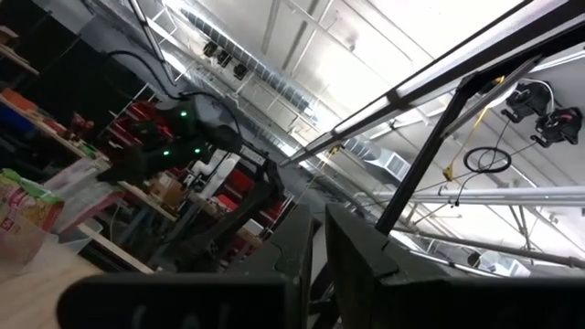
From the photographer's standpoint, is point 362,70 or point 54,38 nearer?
point 362,70

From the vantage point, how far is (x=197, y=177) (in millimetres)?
2972

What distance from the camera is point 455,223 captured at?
12.886 feet

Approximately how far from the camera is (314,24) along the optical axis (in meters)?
2.791

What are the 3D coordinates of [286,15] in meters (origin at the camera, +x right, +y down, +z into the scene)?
(-0.079, -1.513, 2.946)

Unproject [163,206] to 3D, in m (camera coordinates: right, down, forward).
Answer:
(-1.252, 0.378, 2.813)

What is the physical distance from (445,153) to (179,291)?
3.394m

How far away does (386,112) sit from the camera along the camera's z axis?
2.343 meters

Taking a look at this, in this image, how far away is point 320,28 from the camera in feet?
9.215

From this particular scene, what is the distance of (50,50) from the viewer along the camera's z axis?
3729 millimetres

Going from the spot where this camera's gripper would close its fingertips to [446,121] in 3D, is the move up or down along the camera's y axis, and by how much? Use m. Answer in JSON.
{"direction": "up", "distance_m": 0.172}

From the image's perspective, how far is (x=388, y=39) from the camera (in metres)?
2.463

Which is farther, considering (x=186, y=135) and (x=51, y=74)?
(x=51, y=74)

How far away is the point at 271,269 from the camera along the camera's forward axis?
60 millimetres

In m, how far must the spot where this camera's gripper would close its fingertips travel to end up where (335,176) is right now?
4.824

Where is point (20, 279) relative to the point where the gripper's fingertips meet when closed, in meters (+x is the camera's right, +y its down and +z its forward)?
(-0.455, 0.163, 0.367)

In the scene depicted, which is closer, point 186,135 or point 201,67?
point 186,135

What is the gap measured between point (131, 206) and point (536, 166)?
3.936 metres

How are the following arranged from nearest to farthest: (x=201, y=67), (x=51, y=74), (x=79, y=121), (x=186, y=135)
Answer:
(x=186, y=135)
(x=79, y=121)
(x=51, y=74)
(x=201, y=67)

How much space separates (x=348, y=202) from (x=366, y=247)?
16.295 feet

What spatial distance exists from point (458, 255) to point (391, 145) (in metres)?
1.899

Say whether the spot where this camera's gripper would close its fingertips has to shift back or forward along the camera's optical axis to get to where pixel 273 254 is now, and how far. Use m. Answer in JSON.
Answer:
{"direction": "back", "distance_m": 0.043}

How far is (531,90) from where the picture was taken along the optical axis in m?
1.993

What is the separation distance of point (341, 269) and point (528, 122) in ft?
9.385

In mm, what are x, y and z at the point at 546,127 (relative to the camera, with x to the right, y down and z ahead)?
(1773, -281, 2063)

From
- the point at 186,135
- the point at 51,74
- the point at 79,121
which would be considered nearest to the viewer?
the point at 186,135

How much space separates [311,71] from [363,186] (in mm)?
2041
